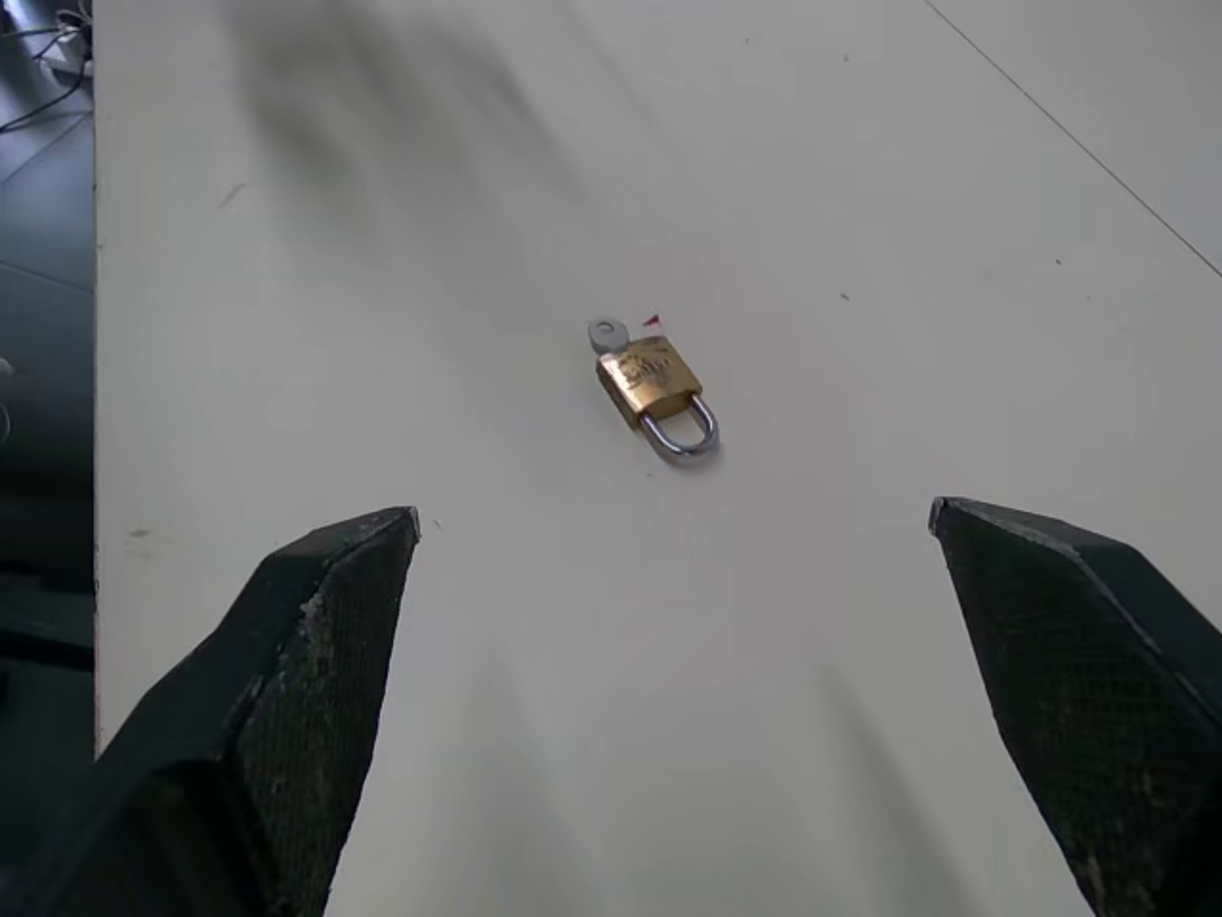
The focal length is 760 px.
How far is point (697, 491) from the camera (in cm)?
21.3
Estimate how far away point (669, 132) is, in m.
0.301
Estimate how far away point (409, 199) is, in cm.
26.7
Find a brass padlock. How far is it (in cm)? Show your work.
Position in the image: (646, 377)
Edge pixels: (618, 409), (685, 364)
Span in pixels = √((685 − 618)² + (409 − 364)²) = 81 px
Physical span ≈ 2.4 cm
Depth = focal length × physical span ÷ span in pixels = 760 × 2.4 ÷ 81 = 22.5 cm
